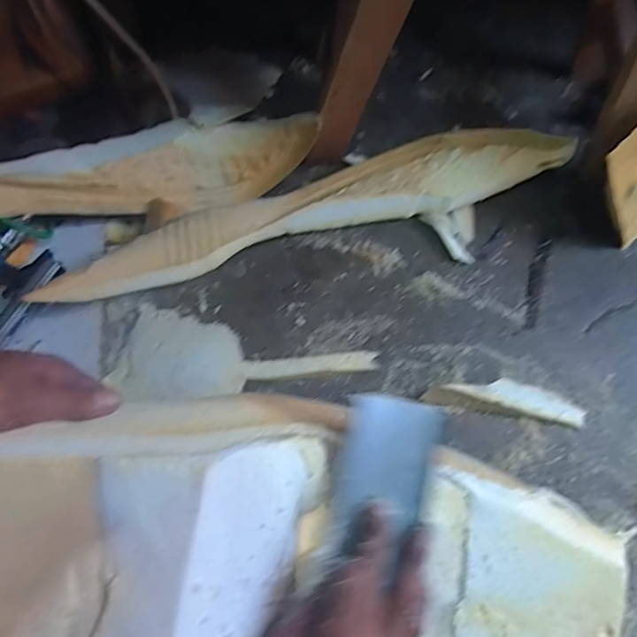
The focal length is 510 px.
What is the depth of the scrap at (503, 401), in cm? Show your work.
Endpoints: (431, 387), (586, 413)
Real size ~ 19.5 cm
Size in pixels = sqrt((586 - 431)**2 + (413 - 387)**2) = 157 px
Distance = focal length * real size / size in pixels = 510 * 19.5 / 157 = 63.3 cm
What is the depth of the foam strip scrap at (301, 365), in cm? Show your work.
Endpoints: (241, 371), (376, 360)
Real size ~ 17.2 cm
Size in pixels = sqrt((376 - 241)**2 + (371 - 360)**2) = 135 px
Distance = focal length * real size / size in pixels = 510 * 17.2 / 135 = 65.0 cm
